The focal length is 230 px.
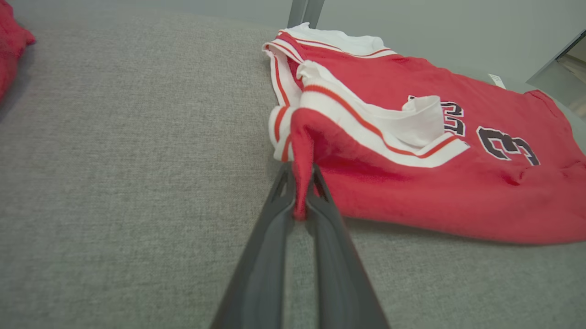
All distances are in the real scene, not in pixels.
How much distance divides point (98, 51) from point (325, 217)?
0.217 m

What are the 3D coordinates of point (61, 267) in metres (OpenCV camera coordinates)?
(-0.098, 0.046, 0.087)

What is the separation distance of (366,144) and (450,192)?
72mm

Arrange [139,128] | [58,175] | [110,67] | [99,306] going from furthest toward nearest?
1. [110,67]
2. [139,128]
3. [58,175]
4. [99,306]

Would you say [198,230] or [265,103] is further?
[265,103]

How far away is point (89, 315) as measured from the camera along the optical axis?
81mm

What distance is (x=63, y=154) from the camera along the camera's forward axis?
114mm

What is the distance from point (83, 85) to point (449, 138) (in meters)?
0.270

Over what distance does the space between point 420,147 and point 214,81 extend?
0.169 metres

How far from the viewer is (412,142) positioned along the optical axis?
16.7 cm

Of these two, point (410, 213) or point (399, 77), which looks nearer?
point (410, 213)

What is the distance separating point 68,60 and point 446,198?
284mm

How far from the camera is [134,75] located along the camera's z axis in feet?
0.524

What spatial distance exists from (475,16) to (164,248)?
903 mm

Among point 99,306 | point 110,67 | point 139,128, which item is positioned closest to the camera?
point 99,306

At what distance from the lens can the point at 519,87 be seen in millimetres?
394

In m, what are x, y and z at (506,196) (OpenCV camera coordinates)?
(0.154, 0.028, 0.157)

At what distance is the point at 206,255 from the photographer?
0.340 ft

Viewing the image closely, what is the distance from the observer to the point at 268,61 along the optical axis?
214 millimetres

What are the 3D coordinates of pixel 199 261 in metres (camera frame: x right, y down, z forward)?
(-0.044, 0.048, 0.102)

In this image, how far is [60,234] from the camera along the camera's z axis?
93 millimetres

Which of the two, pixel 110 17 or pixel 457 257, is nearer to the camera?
pixel 457 257

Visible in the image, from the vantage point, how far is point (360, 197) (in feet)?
0.421
